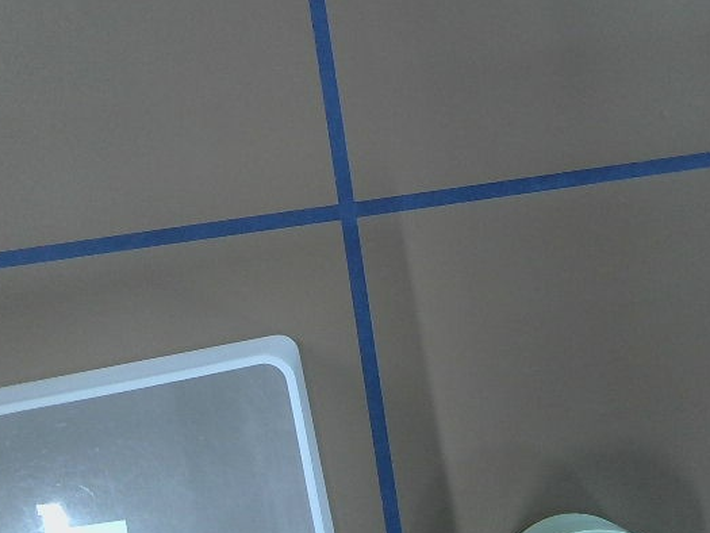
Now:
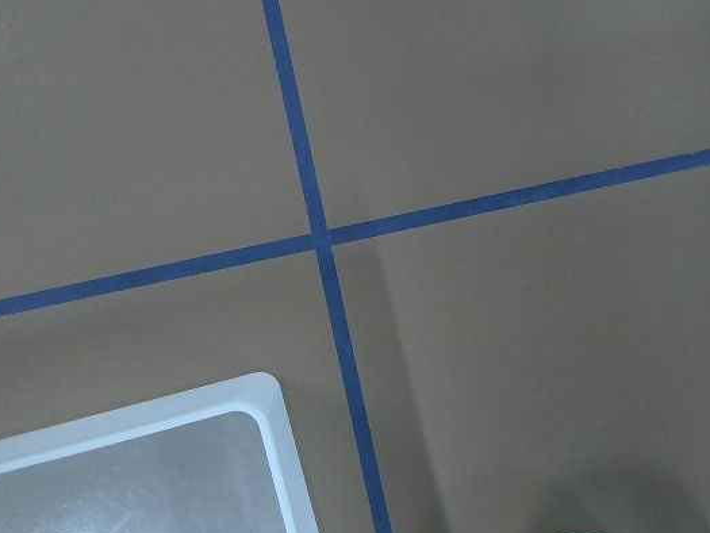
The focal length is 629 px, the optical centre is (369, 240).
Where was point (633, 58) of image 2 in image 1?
[661, 56]
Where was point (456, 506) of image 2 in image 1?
[460, 478]
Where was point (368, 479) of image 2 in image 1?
[377, 446]
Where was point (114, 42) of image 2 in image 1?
[159, 5]
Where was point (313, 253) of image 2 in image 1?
[338, 224]
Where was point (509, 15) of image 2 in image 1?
[544, 5]
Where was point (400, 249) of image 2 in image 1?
[423, 226]
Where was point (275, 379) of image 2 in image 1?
[294, 343]
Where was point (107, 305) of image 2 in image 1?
[135, 260]
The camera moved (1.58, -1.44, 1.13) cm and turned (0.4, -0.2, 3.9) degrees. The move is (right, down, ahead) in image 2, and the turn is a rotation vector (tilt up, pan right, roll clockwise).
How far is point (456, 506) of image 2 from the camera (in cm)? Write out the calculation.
Same point in image 1: (460, 478)
Lens distortion: small
With the camera's turn undone = (460, 478) rotated by (-0.4, 0.2, -3.9) degrees = (479, 476)
Shift in y = 476 - 506 = -30 px
Pixels from centre = 476 - 240 = 236 px
Depth = (focal length * move down - pixels from centre * move ahead) / shift = (629 * (-1.44) - 236 * 1.13) / (-30) = (-905.76 - 266.68) / (-30) = -1172.44 / (-30) = 39.1 cm
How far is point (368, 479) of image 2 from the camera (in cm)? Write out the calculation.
Same point in image 1: (377, 446)
Lens distortion: small
With the camera's turn undone = (377, 446) rotated by (-0.4, 0.2, -3.9) degrees = (393, 450)
Shift in y = 450 - 479 = -29 px
Pixels from centre = 450 - 240 = 210 px
Depth = (focal length * move down - pixels from centre * move ahead) / shift = (629 * (-1.44) - 210 * 1.13) / (-29) = (-905.76 - 237.3) / (-29) = -1143.06 / (-29) = 39.4 cm
